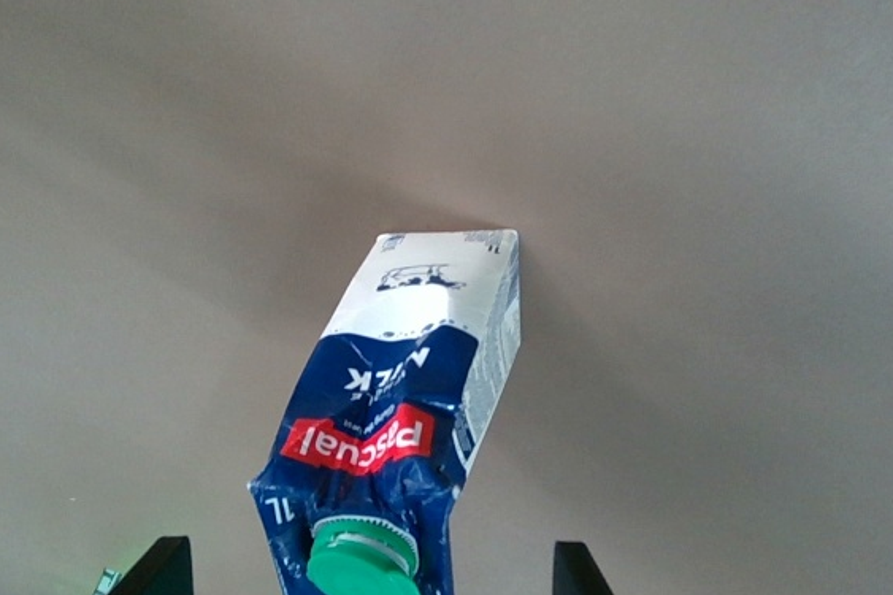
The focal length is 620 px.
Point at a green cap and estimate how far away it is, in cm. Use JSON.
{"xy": [364, 560], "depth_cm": 16.1}
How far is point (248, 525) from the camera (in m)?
0.486
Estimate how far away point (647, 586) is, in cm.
43.0
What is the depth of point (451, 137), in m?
0.290
